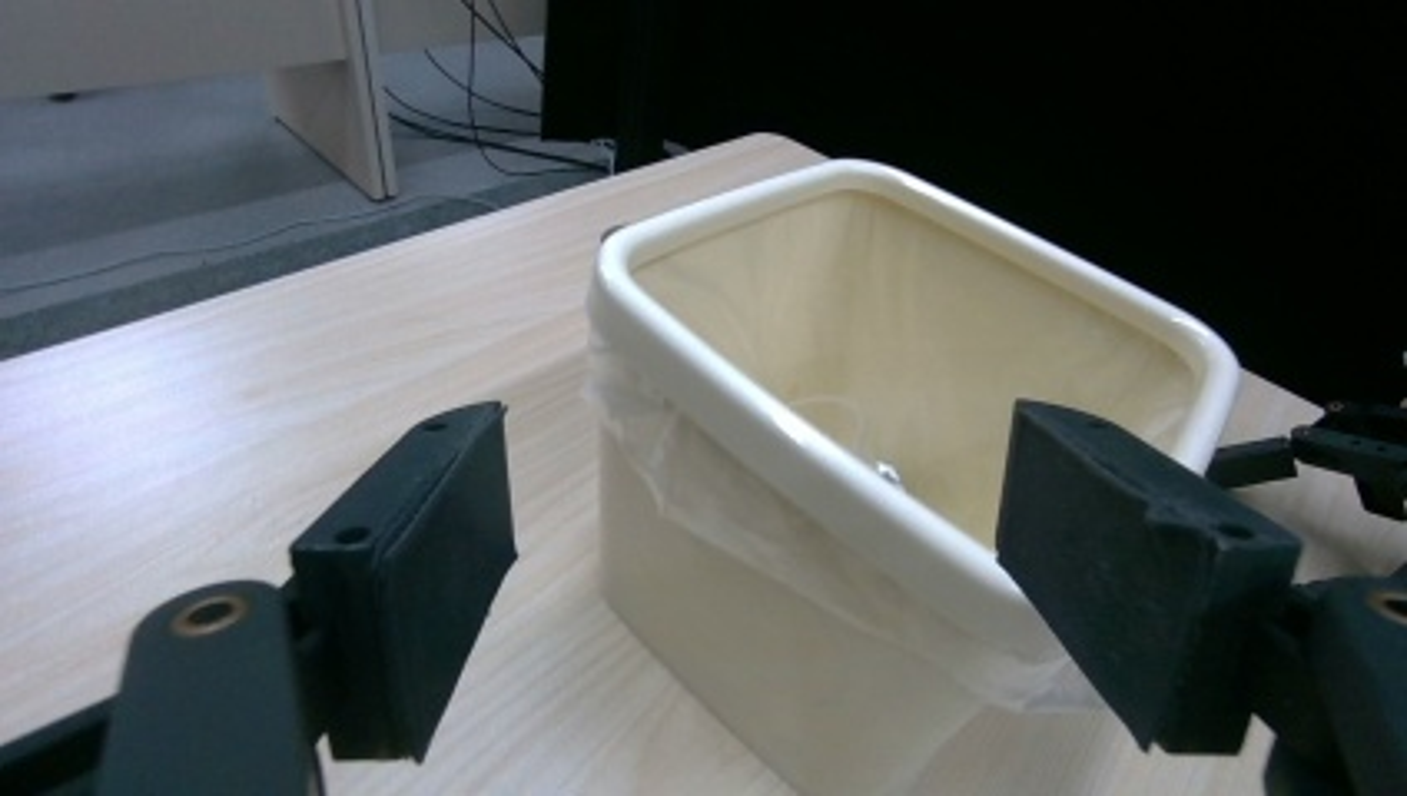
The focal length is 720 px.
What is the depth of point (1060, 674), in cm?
15.5
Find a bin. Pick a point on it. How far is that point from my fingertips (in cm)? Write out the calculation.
Where the fingertips would meet: at (764, 446), depth ≈ 11.4 cm
Bin: at (834, 316), depth ≈ 32.6 cm
Forward = object depth - fingertip depth = 32.6 - 11.4 = 21.2 cm
Right of the fingertips ≈ 5.0 cm
Down from the fingertips ≈ -4.5 cm
Distance = sqrt(forward^2 + right^2 + down^2) = sqrt(21.2^2 + 5.0^2 + (-4.5)^2) = 22.2 cm
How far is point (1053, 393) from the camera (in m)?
0.275
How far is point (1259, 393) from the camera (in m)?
0.480
